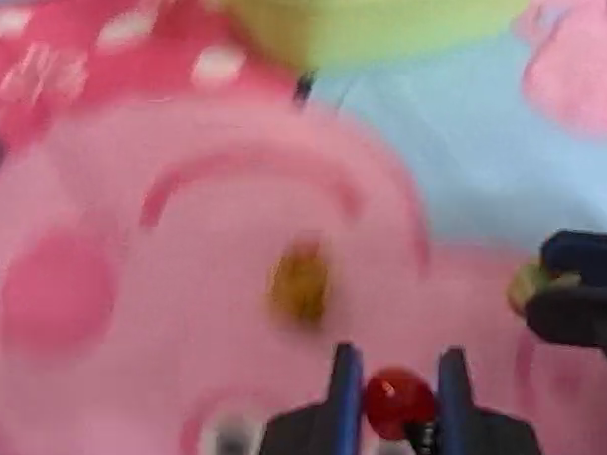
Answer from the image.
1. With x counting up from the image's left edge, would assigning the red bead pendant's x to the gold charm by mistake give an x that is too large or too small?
too large
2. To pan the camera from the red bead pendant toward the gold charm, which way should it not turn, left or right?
right
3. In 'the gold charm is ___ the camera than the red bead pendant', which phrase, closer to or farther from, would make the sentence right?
farther from
